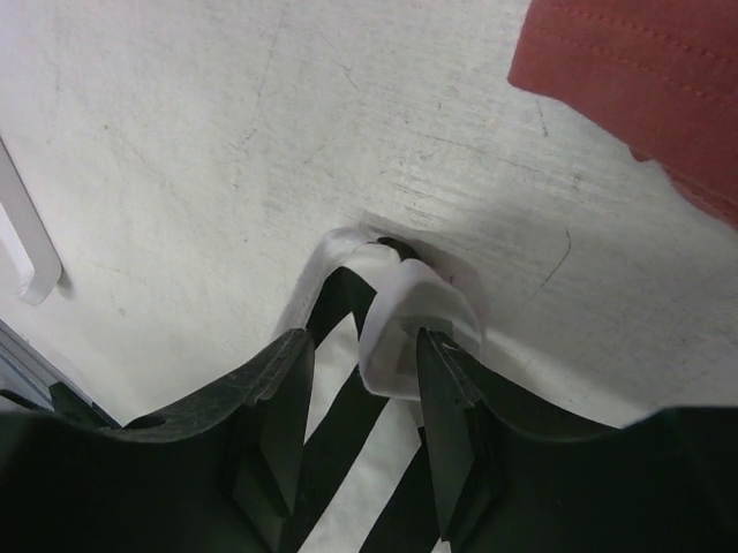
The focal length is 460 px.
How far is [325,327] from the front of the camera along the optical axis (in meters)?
0.186

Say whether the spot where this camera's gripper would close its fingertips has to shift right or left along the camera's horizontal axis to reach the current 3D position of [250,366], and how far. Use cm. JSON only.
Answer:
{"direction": "left", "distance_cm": 2.4}

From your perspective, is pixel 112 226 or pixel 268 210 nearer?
pixel 268 210

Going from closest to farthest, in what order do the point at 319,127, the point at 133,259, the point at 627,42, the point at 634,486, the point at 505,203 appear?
the point at 634,486 < the point at 627,42 < the point at 505,203 < the point at 319,127 < the point at 133,259

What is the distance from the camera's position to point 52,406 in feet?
1.595

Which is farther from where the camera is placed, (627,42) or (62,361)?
(62,361)

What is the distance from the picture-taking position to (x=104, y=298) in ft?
1.072

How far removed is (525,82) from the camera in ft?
0.388

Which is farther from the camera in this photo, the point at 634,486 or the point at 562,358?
the point at 562,358

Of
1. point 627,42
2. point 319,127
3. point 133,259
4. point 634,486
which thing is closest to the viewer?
point 634,486

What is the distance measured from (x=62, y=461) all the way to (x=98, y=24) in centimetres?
26.3

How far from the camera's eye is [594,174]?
12.7 centimetres

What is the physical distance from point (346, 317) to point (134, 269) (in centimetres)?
17.5

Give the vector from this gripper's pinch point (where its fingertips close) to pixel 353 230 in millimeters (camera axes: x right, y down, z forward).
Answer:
(-2, -35, 20)

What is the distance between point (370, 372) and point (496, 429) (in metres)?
0.081

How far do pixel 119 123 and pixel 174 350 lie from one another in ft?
0.461

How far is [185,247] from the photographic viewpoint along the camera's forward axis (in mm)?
248

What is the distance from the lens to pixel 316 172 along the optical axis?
0.594 ft

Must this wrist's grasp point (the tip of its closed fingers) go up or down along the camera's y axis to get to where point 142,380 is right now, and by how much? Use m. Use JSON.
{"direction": "down", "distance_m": 0.060}

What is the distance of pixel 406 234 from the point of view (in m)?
0.168

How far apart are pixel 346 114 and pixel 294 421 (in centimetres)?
10.8

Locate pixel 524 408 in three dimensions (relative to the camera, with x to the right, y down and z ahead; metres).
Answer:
(0.028, 0.023, 0.079)

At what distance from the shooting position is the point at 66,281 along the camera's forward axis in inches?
13.95

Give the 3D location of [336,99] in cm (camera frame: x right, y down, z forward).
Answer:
(-1.1, -6.4, 16.5)

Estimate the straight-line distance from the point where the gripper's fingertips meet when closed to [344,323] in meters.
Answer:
0.038

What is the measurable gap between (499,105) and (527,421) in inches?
3.85

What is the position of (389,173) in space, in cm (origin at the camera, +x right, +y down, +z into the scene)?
(0.8, -3.6, 16.3)
